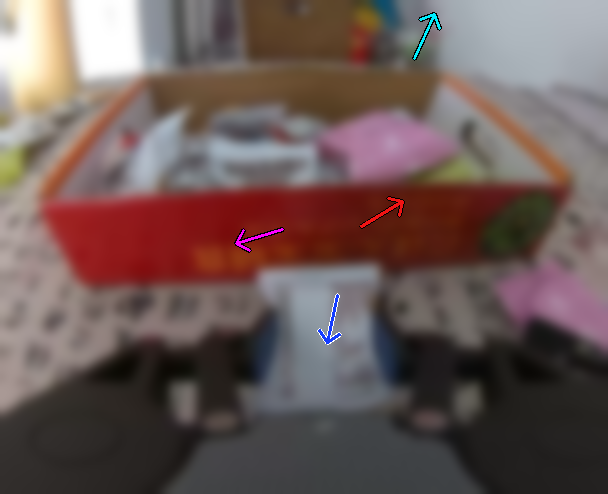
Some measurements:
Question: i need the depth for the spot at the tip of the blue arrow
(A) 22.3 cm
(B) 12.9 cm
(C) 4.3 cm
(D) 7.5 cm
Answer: B

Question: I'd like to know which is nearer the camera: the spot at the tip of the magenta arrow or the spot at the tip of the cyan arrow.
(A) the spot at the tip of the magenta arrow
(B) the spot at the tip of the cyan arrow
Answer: A

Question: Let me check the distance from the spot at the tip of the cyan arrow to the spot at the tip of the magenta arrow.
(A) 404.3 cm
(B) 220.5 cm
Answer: B

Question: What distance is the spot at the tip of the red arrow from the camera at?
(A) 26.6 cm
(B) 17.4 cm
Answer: B

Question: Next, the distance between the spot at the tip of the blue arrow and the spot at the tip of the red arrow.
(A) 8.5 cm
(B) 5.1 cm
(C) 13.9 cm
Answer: A

